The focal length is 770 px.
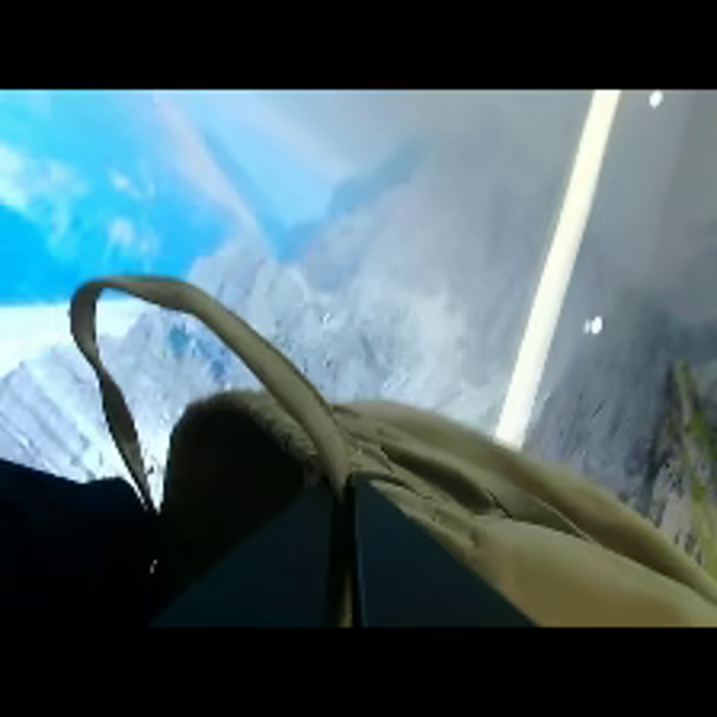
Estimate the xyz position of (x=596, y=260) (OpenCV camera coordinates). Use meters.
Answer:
(0.182, -0.077, 0.533)

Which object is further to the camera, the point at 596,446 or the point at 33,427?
the point at 596,446

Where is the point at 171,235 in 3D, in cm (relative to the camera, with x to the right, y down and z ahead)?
(-7.4, -6.2, 35.0)

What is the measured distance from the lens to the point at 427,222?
445 mm

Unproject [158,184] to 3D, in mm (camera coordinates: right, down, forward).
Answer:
(-79, -84, 346)

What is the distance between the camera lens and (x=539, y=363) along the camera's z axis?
1.651 ft

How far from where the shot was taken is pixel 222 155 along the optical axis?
36.6cm

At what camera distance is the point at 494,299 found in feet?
1.576

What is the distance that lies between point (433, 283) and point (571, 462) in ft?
0.545

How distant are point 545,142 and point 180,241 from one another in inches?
10.43

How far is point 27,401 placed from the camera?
0.311 metres

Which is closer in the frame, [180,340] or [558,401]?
[180,340]

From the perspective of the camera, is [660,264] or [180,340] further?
[660,264]

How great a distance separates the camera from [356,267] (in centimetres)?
42.0

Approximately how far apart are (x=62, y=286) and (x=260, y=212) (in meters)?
0.106

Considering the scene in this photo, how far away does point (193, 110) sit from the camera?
1.164ft

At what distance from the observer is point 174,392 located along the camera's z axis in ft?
1.174

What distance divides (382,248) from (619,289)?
0.212 m

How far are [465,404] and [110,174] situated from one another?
9.70 inches

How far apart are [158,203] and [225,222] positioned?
3.6cm

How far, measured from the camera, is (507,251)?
48.3 centimetres
